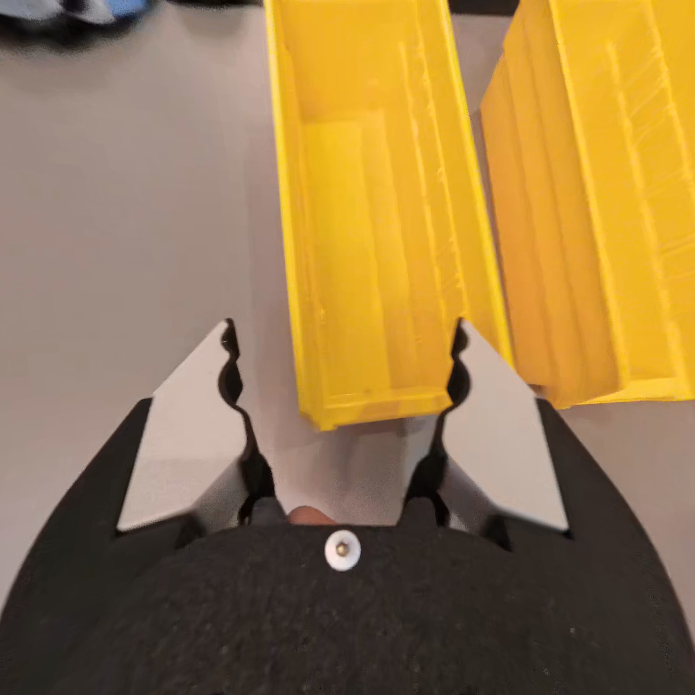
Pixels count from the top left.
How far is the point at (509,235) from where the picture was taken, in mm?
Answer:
I'd estimate 241 mm.
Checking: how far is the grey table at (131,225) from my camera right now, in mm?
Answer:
Roughly 248 mm.
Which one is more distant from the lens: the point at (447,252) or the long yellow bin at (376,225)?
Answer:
The long yellow bin at (376,225) is farther.
